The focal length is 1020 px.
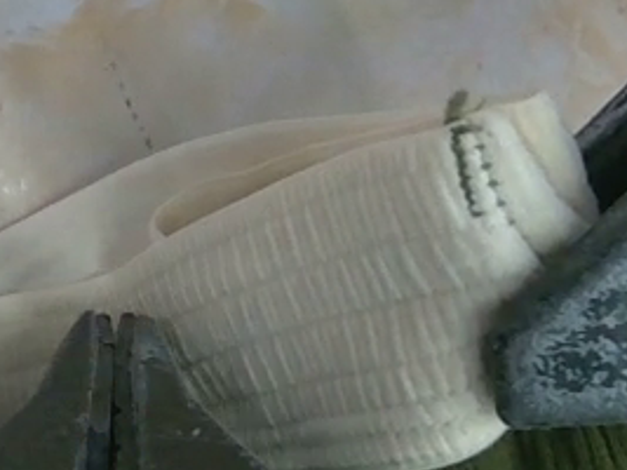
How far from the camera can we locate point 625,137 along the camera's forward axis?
110 mm

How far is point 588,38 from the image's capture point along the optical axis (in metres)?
0.226

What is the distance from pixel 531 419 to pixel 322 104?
3.45 inches

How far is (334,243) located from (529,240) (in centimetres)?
2.0

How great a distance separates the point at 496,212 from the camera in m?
0.106

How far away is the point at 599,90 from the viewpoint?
8.95 inches

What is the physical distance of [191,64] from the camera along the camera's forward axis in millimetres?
170

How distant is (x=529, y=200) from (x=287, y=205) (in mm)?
26

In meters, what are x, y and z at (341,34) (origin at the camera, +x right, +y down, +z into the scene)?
(0.004, -0.037, 0.189)

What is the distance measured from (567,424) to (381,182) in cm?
3.1

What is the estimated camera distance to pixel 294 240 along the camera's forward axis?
116mm

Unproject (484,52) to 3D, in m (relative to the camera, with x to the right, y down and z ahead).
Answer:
(0.032, -0.036, 0.209)

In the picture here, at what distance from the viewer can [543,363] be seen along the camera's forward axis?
4.21 inches

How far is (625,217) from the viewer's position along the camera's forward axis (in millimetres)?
102

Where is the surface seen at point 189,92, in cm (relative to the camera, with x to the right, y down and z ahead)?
(-2.1, -2.4, 17.0)

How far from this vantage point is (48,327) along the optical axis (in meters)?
0.141
